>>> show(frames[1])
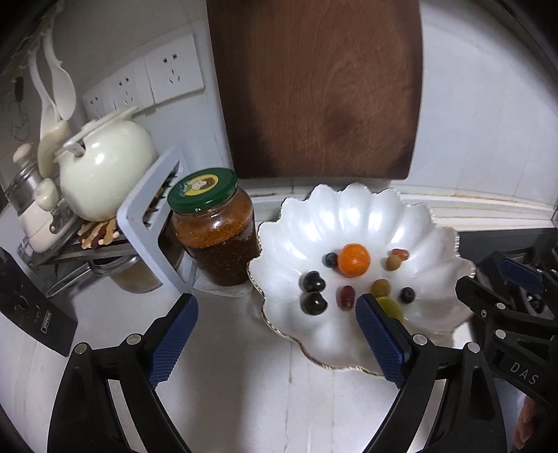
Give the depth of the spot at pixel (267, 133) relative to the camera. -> approx. 26.2 centimeters
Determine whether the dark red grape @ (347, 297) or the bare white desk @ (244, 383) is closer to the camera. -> the bare white desk
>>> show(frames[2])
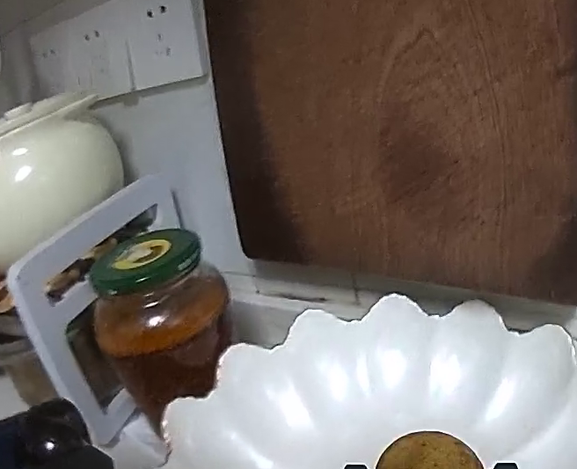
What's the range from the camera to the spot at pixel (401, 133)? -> approx. 32.6 centimeters
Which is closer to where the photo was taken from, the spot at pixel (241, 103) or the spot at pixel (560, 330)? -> the spot at pixel (560, 330)
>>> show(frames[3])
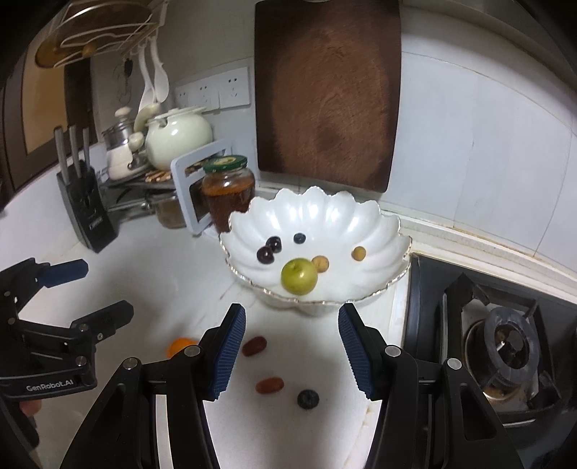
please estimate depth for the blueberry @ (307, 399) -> approx. 18.5 centimeters
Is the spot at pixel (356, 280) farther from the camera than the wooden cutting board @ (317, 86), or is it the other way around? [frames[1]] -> the spot at pixel (356, 280)
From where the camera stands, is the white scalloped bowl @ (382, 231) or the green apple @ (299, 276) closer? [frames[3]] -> the green apple
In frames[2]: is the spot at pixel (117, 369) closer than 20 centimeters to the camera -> no
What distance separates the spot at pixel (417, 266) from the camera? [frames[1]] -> approx. 26.7 centimeters
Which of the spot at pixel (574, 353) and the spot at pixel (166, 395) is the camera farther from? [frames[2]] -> the spot at pixel (166, 395)
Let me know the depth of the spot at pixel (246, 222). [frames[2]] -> approx. 42.7 centimeters
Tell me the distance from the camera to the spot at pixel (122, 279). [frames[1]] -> approx. 26.2 centimeters
